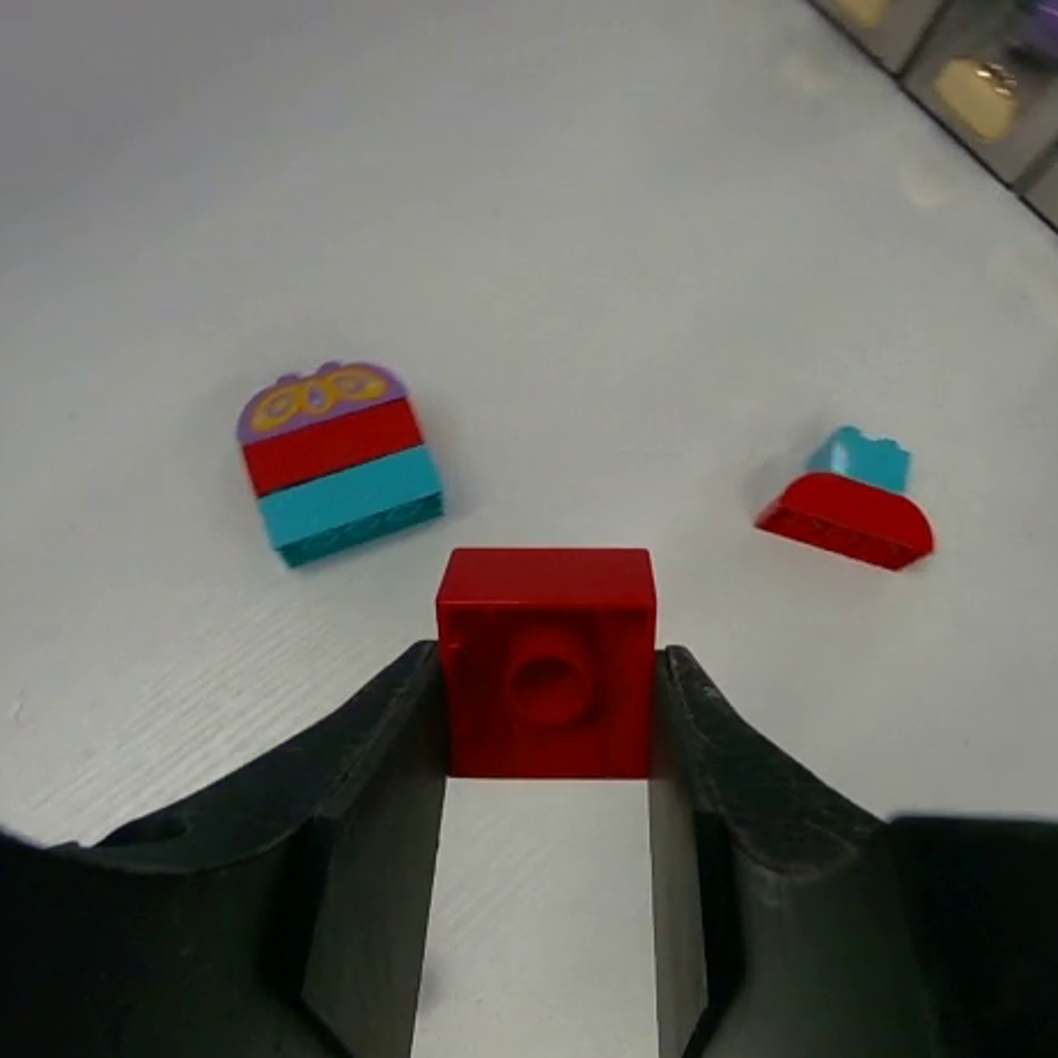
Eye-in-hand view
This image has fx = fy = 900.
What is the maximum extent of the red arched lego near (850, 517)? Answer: Somewhere around 6.1 cm.
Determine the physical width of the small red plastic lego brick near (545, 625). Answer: roughly 3.0 cm
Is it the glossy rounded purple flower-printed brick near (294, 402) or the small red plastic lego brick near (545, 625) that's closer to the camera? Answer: The closer one is the small red plastic lego brick.
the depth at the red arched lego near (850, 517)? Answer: Depth: 33.9 cm.
